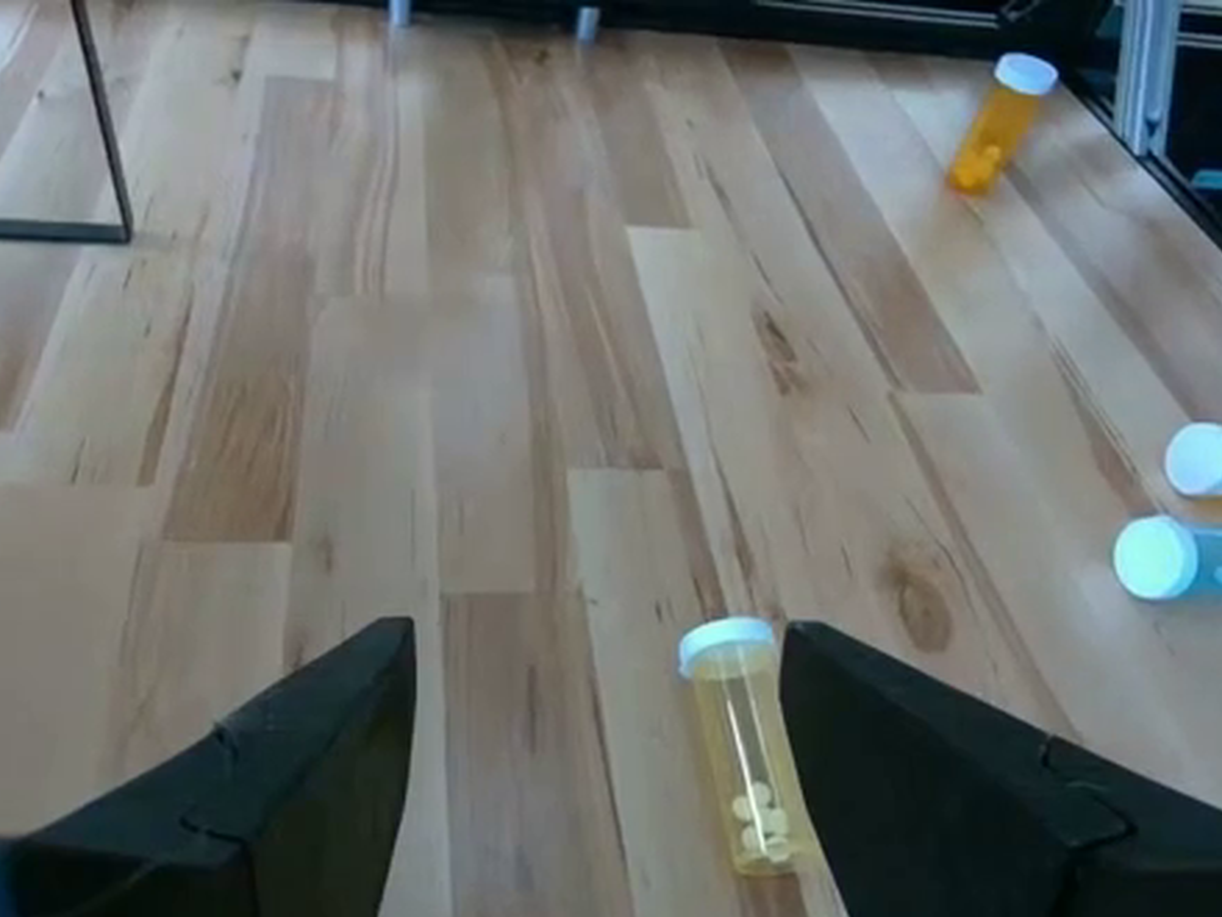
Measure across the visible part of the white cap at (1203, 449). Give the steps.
Real size: about 2.6 cm
Edge pixels: (1203, 423), (1203, 496)
Apparent size = 496 - 423 = 73 px
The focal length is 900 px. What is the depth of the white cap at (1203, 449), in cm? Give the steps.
Depth = focal length * real size / apparent size = 900 * 2.6 / 73 = 32.1 cm
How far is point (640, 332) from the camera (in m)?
0.354
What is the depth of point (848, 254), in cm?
40.6
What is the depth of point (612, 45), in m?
0.510
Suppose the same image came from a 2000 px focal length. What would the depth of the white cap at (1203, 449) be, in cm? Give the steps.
Depth = focal length * real size / apparent size = 2000 * 2.6 / 73 = 71.2 cm
